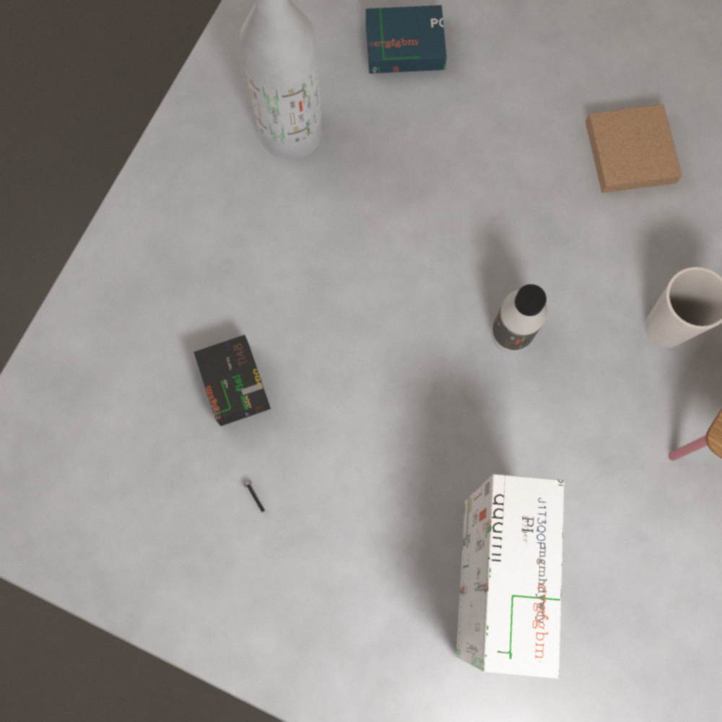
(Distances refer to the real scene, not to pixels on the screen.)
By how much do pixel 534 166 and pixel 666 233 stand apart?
17.2 centimetres

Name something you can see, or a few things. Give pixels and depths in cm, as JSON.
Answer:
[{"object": "bolt", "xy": [253, 494], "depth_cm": 96.8}, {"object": "box", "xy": [405, 39], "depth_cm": 109.0}]

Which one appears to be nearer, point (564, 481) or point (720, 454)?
point (720, 454)

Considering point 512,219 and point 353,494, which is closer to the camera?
point 353,494

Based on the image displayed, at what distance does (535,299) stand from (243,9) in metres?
0.547

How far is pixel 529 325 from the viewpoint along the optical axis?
92.6cm

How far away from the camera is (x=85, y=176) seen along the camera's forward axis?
178.7 centimetres

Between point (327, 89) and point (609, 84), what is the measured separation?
1.130 ft

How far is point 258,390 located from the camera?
966mm

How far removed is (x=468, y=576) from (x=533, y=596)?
14.3 centimetres

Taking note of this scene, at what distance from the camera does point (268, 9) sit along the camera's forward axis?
0.842 meters

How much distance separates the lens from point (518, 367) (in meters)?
1.012

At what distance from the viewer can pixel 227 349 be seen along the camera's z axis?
977 millimetres

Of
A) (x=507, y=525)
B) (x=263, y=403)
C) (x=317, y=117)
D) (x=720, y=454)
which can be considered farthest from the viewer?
(x=317, y=117)

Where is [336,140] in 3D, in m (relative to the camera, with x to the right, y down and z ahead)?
(-0.029, -0.265, 1.085)

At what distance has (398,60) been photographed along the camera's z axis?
3.555 feet

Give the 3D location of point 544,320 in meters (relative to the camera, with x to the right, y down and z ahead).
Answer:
(0.189, -0.042, 0.934)

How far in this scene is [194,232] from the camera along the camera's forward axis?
3.456 feet
